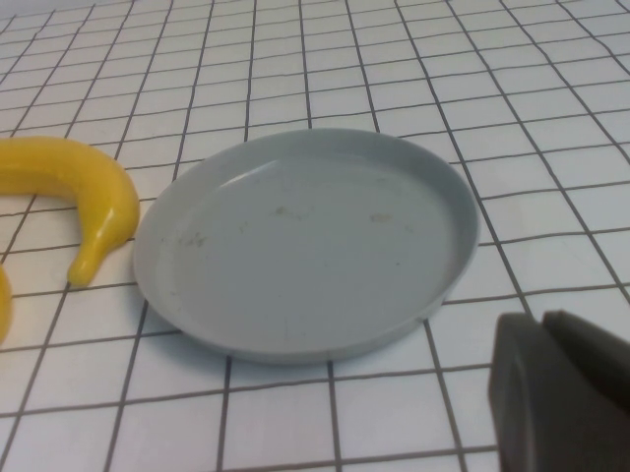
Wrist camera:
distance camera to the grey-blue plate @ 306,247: 0.34 metres
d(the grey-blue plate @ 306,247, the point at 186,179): 0.09 metres
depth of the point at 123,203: 0.35 metres
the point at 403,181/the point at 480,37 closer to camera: The point at 403,181
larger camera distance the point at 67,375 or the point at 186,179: The point at 186,179
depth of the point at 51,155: 0.39 metres
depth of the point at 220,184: 0.39 metres
